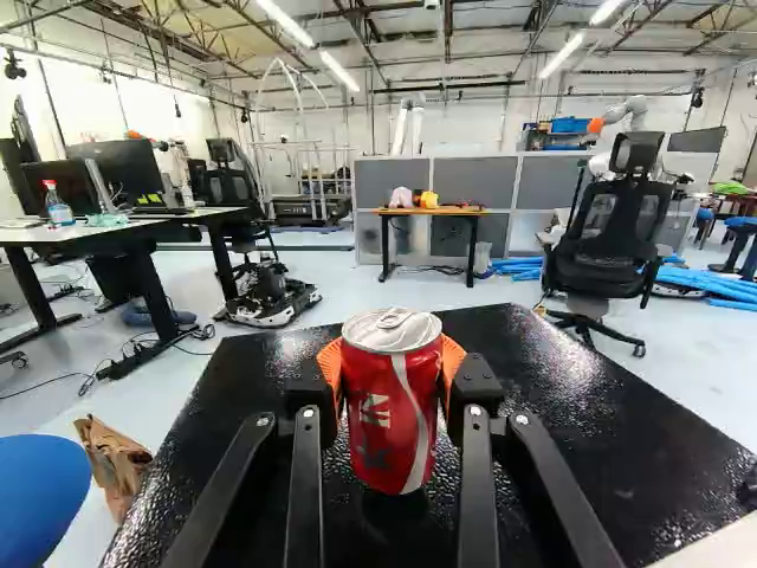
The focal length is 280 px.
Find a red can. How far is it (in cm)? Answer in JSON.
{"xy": [385, 419], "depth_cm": 15.3}
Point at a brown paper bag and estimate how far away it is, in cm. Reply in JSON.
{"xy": [112, 462], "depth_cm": 78.7}
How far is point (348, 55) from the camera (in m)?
6.432
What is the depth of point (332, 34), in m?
5.981
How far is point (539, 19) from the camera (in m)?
5.276
